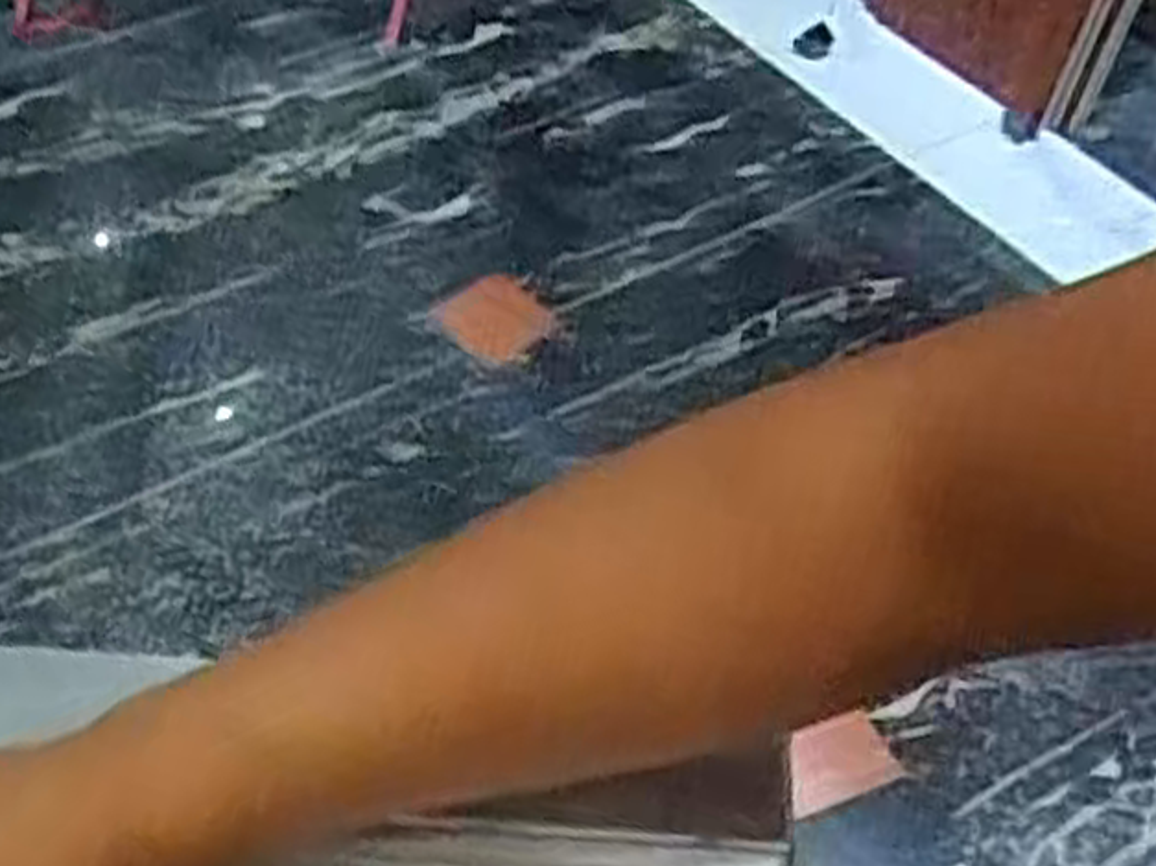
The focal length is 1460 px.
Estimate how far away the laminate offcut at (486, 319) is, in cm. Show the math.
Opposite edges: (460, 348), (530, 289)
Physical size ≈ 6.0 cm
Apparent size = √((530 - 460)² + (348 - 289)²) = 92 px
Distance from the camera = focal length × physical size / apparent size = 1460 × 6.0 / 92 = 95.2 cm
